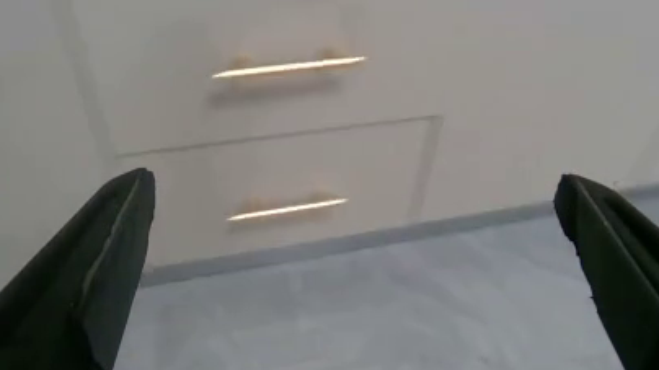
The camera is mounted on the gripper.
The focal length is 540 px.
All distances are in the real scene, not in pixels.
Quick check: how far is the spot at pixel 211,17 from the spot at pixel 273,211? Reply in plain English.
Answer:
The distance from the spot at pixel 211,17 to the spot at pixel 273,211 is 12.6 inches.
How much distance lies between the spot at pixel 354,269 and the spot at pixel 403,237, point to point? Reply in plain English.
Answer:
The distance from the spot at pixel 354,269 to the spot at pixel 403,237 is 4.4 inches.
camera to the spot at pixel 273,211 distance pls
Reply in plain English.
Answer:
Seen from the camera, the spot at pixel 273,211 lies at a depth of 31.0 inches.
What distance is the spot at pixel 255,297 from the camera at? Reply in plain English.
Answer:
The camera's distance to the spot at pixel 255,297 comes out to 31.8 inches.
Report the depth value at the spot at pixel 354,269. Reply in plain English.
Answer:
The depth at the spot at pixel 354,269 is 33.9 inches.
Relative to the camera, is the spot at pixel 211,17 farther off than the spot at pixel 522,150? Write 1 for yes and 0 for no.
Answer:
0
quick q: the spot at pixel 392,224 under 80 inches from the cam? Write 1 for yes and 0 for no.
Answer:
1
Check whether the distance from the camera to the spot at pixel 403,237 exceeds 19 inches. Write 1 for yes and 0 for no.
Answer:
1
